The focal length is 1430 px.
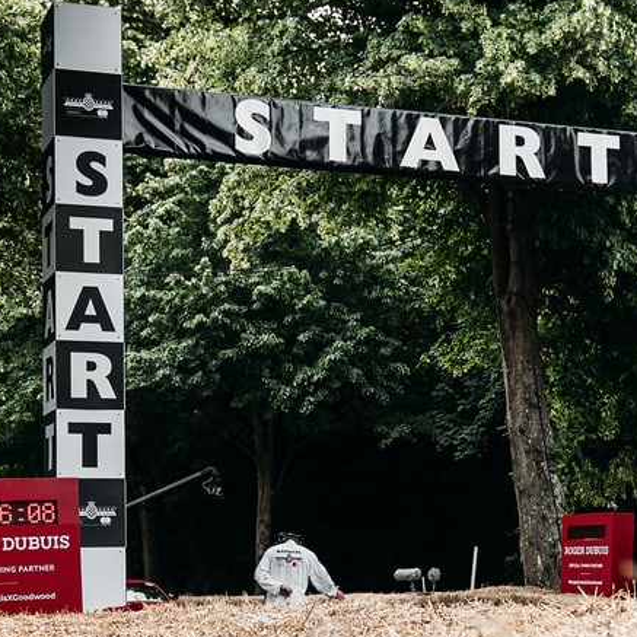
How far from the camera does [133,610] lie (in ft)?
21.5

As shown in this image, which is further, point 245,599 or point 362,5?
point 362,5

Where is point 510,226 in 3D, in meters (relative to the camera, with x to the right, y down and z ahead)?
(2.77, -1.32, 20.42)

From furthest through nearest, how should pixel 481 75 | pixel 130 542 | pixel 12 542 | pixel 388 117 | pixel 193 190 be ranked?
pixel 130 542 > pixel 193 190 > pixel 481 75 > pixel 388 117 > pixel 12 542

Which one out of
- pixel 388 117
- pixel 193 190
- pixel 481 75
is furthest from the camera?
pixel 193 190

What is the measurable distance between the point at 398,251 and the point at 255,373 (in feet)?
12.9

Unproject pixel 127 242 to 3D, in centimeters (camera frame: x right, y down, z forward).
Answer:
(-388, -154, 2907)

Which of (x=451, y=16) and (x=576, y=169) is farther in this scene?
(x=451, y=16)

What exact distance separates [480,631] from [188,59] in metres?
19.9

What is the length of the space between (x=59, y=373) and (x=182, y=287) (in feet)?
57.6

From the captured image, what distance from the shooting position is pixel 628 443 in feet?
72.1

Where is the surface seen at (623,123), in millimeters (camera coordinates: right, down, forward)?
(4075, -2612, 18947)

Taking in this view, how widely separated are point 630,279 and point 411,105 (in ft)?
14.1

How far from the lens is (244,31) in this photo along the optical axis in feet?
67.1

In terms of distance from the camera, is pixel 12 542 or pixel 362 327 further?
pixel 362 327

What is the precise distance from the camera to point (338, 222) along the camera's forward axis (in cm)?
2117

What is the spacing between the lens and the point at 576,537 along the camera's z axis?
53.0ft

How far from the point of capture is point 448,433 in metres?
30.2

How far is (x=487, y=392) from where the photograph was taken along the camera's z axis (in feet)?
96.9

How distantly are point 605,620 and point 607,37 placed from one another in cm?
1520

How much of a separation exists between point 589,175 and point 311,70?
7.92 metres

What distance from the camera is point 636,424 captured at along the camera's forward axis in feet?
70.7

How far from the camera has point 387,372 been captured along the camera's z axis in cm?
2982
